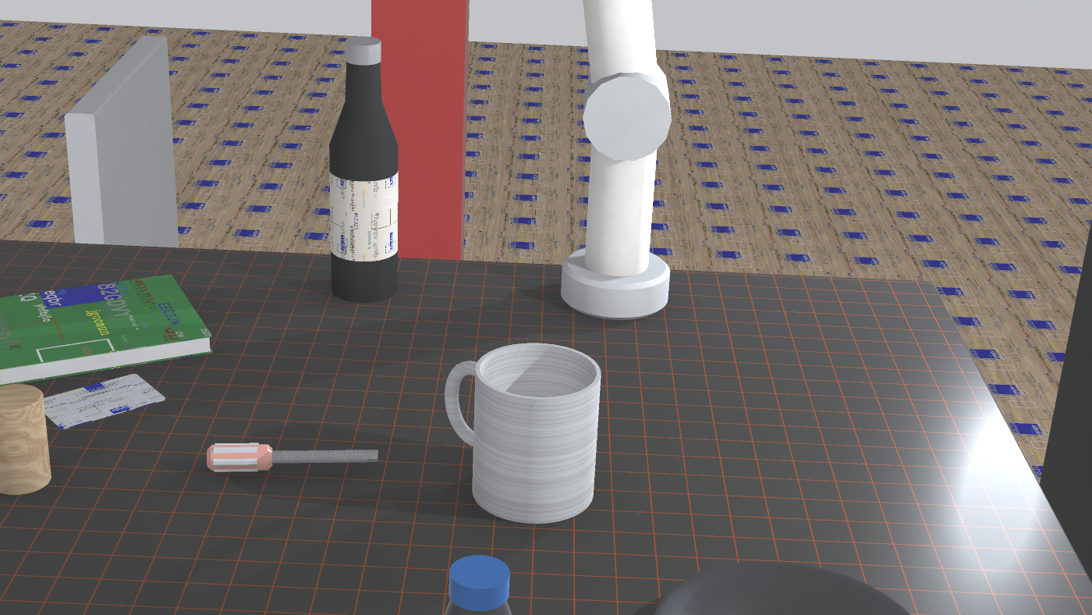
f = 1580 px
**depth of the surface at (665, 375)
(A) 2 ft (B) 4 ft**
(B) 4 ft

**The bottle at (363, 184) and the surface at (537, 388): distance in feet? Round it.**
1 ft

**Checking: how far is the screwdriver at (267, 456) from my camera right now?
(A) 6 ft (B) 10 ft (C) 4 ft**
(C) 4 ft

**Is it the case that the mug at (530, 433) lies farther from the camera than the bottle at (363, 184)?
(A) No (B) Yes**
(A) No

